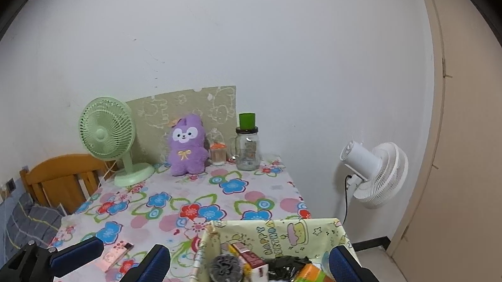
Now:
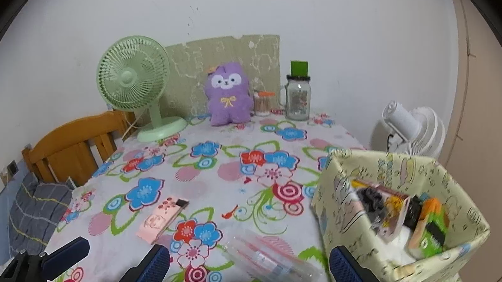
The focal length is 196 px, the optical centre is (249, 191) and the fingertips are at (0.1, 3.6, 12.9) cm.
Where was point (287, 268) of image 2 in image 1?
out of view
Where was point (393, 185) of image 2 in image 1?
[282, 246]
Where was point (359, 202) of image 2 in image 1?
[198, 269]
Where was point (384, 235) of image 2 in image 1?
out of view
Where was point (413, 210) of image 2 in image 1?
[293, 272]
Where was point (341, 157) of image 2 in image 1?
[217, 227]
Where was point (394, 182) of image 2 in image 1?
[283, 244]
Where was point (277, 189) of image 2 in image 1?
[196, 241]
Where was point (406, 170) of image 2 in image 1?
[295, 233]
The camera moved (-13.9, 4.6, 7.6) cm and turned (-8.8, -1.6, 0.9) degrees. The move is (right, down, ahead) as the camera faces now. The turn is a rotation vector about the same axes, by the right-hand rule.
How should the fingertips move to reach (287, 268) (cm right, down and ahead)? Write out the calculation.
Match in image 1: out of view, so can't triangulate
Depth ≈ 18.4 cm
Right of the camera ≈ 3.8 cm
Down from the camera ≈ 7.7 cm
From the fingertips = (right, down, depth) - fingertips = (3.8, 7.7, 18.4) - (0.1, 3.6, 12.9) = (3.7, 4.1, 5.5) cm
Between the fingers? no
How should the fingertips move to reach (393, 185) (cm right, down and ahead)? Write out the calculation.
Match in image 1: (282, 246)
Lens distortion: too large to triangulate
Depth ≈ 21.6 cm
Right of the camera ≈ 19.9 cm
Down from the camera ≈ -0.9 cm
From the fingertips = (right, down, depth) - fingertips = (19.9, -0.9, 21.6) - (0.1, 3.6, 12.9) = (19.8, -4.5, 8.7) cm
Between the fingers? no
